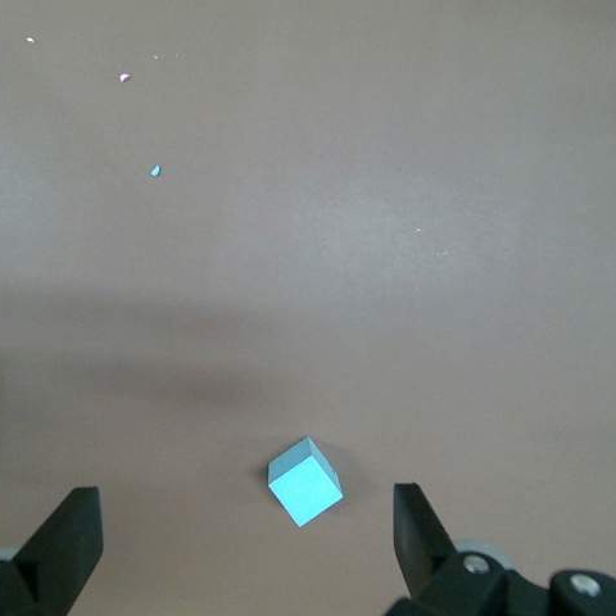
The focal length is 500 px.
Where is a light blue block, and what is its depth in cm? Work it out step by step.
Position in the image: (302, 480)
Edge pixels: (284, 453), (324, 510)
Apparent size = √((324 − 284)² + (510 − 453)²) = 70 px
Actual size ≈ 7.5 cm
Distance from the camera = focal length × actual size ÷ apparent size = 500 × 7.5 ÷ 70 = 53.6 cm
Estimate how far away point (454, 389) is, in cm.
57.8
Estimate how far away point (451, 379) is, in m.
0.577
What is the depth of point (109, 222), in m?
0.566
